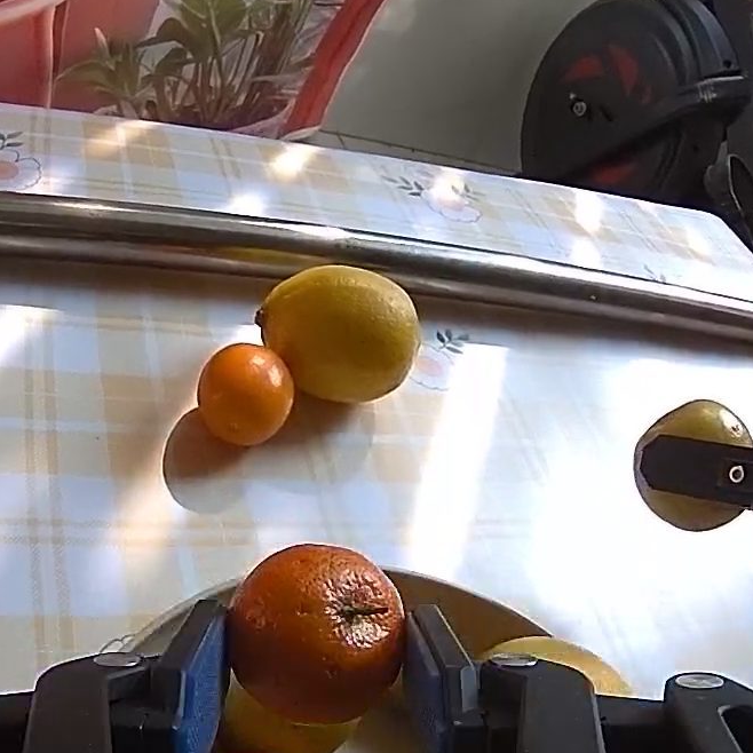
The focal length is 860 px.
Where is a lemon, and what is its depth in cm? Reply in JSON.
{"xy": [342, 330], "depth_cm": 32.7}
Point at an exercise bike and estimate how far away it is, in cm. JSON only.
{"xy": [648, 96], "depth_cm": 121.9}
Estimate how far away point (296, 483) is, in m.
0.32
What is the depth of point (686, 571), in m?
0.36
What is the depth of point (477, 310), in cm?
44.4
